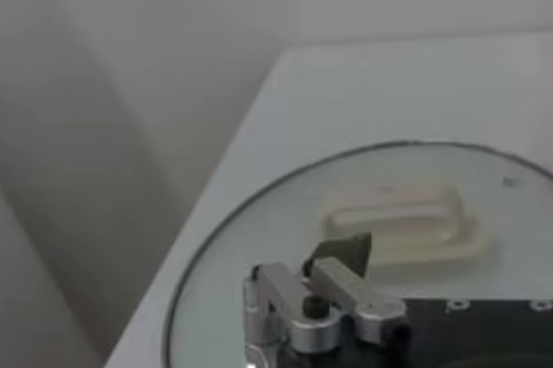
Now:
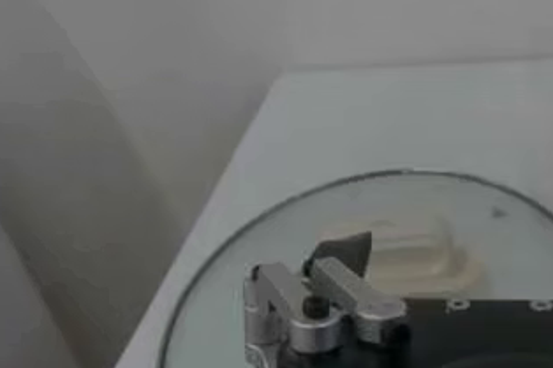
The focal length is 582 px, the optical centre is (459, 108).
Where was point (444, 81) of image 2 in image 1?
[451, 53]
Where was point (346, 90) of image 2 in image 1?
[351, 63]
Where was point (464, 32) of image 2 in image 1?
[470, 3]
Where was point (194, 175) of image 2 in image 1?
[200, 153]
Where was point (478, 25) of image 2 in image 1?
out of view
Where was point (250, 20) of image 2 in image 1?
out of view
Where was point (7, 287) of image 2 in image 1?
[16, 267]
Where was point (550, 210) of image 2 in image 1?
out of view
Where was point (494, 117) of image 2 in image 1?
[502, 87]
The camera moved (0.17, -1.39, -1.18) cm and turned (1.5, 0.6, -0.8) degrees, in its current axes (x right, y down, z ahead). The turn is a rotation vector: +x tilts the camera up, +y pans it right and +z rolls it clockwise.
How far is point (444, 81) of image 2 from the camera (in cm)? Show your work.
In image 1: (451, 53)
Lens distortion: small
With the camera's turn undone = (451, 53) rotated by (-1.5, -0.6, 0.8) degrees = (446, 68)
Parallax in y = 68 − 81 = -13 px
Pixels from centre = 68 − 108 = -40 px
Depth = (focal length × move down − pixels from centre × move ahead) ÷ parallax = (582 × (-1.39) − (-40) × (-1.18)) ÷ (-13) = (-808.98 − 47.2) ÷ (-13) = -856.18 ÷ (-13) = 65.9 cm
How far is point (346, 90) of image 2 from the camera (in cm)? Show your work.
In image 1: (351, 63)
Lens distortion: small
With the camera's turn undone = (351, 63) rotated by (-1.5, -0.6, 0.8) degrees = (345, 77)
Parallax in y = 77 − 90 = -13 px
Pixels from centre = 77 − 108 = -31 px
Depth = (focal length × move down − pixels from centre × move ahead) ÷ parallax = (582 × (-1.39) − (-31) × (-1.18)) ÷ (-13) = (-808.98 − 36.58) ÷ (-13) = -845.56 ÷ (-13) = 65.0 cm
